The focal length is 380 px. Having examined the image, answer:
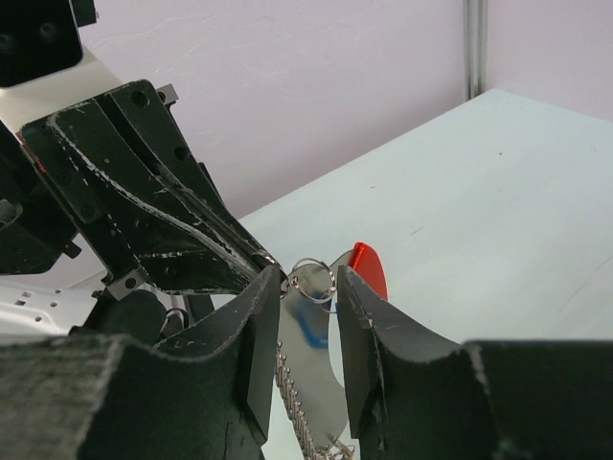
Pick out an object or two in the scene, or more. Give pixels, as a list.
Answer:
- small split ring (313, 276)

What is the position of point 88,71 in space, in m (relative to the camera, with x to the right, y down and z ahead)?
(-0.107, -0.078, 0.179)

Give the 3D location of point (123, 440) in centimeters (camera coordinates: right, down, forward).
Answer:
(-1.7, 1.9, 3.3)

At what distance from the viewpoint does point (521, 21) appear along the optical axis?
0.678 meters

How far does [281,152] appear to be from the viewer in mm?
743

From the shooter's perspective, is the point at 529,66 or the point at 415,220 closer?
the point at 415,220

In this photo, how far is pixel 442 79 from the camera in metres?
0.812

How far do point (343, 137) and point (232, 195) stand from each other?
0.853 ft

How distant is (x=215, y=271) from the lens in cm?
18.2

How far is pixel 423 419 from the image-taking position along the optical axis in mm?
46

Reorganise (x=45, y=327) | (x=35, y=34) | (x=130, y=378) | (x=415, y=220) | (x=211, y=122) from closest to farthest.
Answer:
(x=130, y=378) → (x=35, y=34) → (x=45, y=327) → (x=415, y=220) → (x=211, y=122)

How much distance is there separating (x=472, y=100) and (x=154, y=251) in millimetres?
798

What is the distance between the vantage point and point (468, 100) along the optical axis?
0.869 metres

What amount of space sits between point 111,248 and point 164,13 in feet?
1.606

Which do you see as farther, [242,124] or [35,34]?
[242,124]

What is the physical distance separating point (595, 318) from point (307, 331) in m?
0.377

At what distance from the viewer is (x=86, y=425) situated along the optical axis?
3.0 cm

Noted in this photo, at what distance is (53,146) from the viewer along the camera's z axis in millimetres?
170
